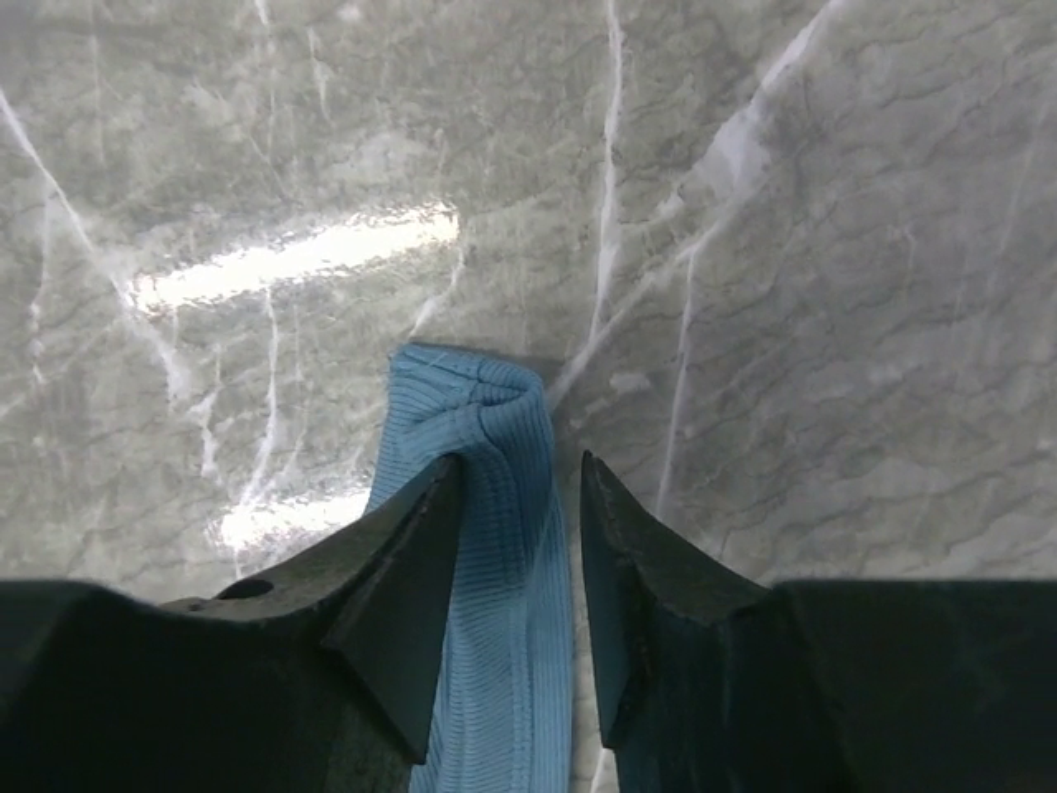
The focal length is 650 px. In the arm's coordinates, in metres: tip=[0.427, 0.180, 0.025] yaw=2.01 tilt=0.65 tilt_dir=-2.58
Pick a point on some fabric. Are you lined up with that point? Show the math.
Fabric: pixel (501, 736)
Spot straight below the gripper: (520, 468)
Gap right in the image ≈ -0.006 m
Gap up in the image ≈ -0.076 m
Image right, in the arm's axes = (cos(yaw), sin(yaw)) = (cos(2.01), sin(2.01)) = (-0.425, 0.905)
Image up, in the arm's axes = (-sin(yaw), cos(yaw)) = (-0.905, -0.425)
Move = gap right × image right + gap up × image up = -0.006 × (-0.425, 0.905) + (-0.076) × (-0.905, -0.425) = (0.071, 0.027) m
New position = tip + move = (0.427, 0.180) + (0.071, 0.027) = (0.498, 0.207) m
Distance to move = √(0.071² + 0.027²) = 0.076 m
Lined up (within 0.02 m)? 0.076 ≥ 0.02, so no
